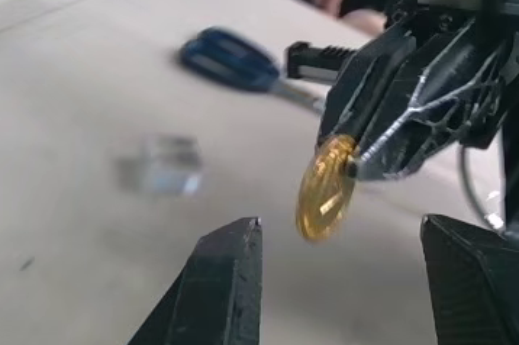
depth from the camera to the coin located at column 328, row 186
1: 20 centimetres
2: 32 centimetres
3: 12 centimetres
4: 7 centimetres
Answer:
3
